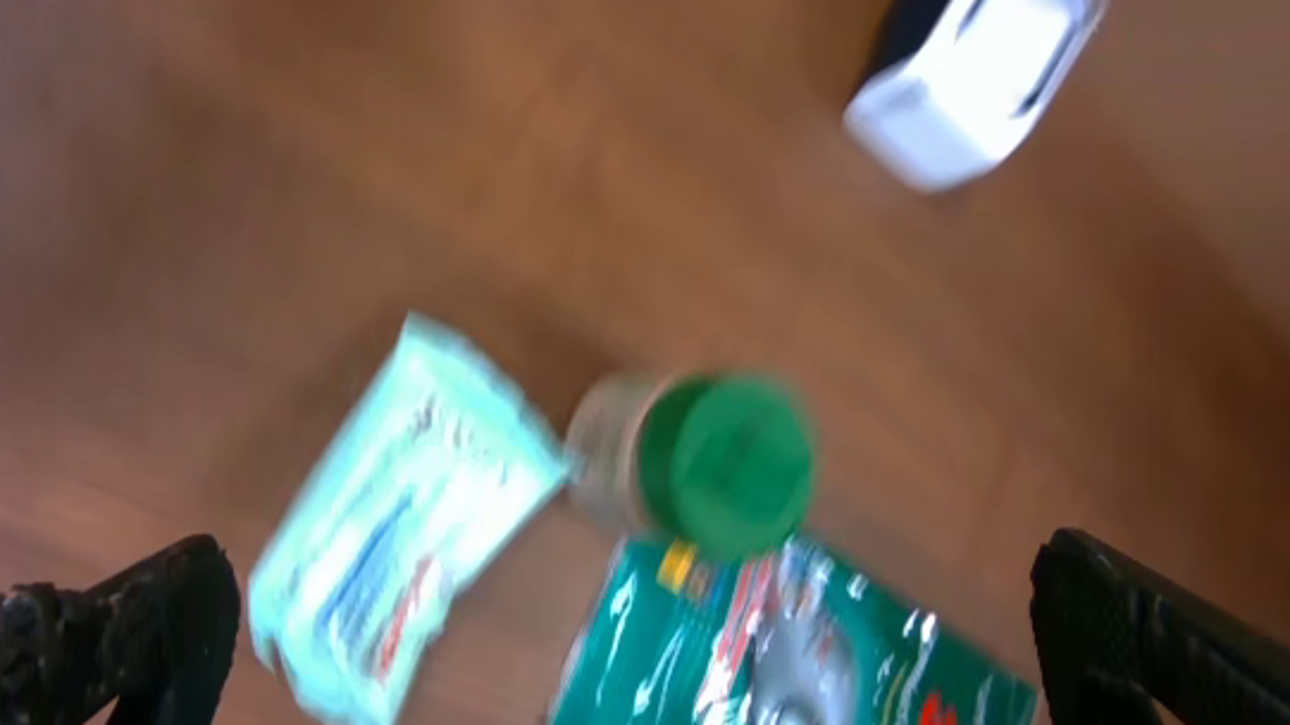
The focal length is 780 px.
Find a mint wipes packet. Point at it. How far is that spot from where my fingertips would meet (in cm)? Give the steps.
Where the fingertips would meet: pixel (631, 579), depth ≈ 9.5 cm
Mint wipes packet: pixel (442, 468), depth ≈ 26.6 cm
Ahead = object depth − fingertip depth = 26.6 − 9.5 = 17.1 cm
Right of the fingertips ≈ -6.7 cm
Down from the fingertips ≈ 2.3 cm
Straight-line distance = √(ahead² + right² + down²) = √(17.1² + (-6.7)² + 2.3²) = 18.5 cm
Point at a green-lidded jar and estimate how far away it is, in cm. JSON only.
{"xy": [692, 444], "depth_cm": 26.0}
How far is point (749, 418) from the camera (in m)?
0.27
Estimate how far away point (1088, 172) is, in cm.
58.4
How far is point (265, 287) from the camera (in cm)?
27.1
